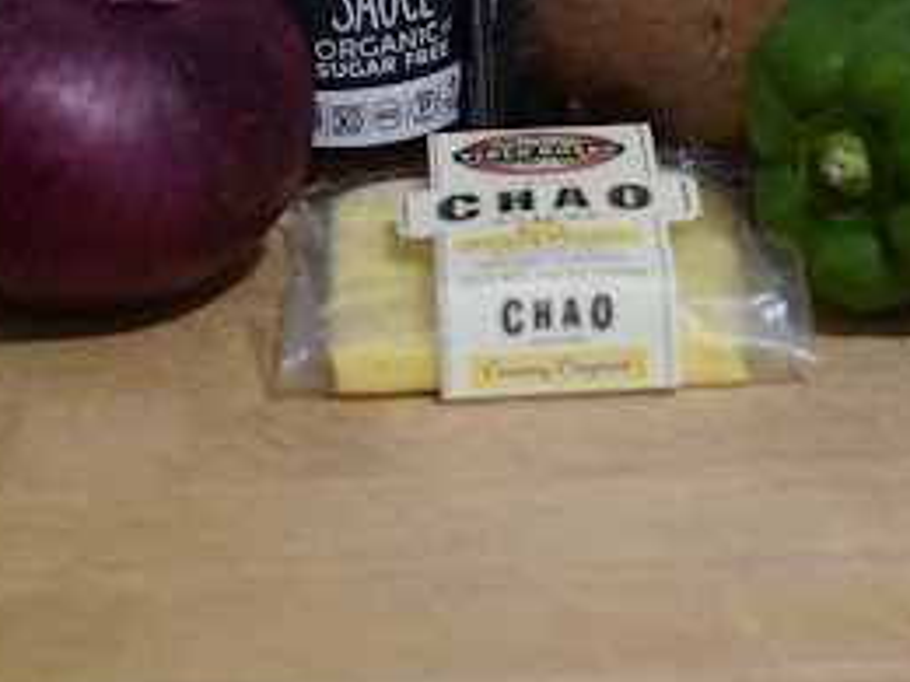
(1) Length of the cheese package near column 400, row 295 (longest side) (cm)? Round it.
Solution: 12
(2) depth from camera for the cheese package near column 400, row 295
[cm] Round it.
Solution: 95
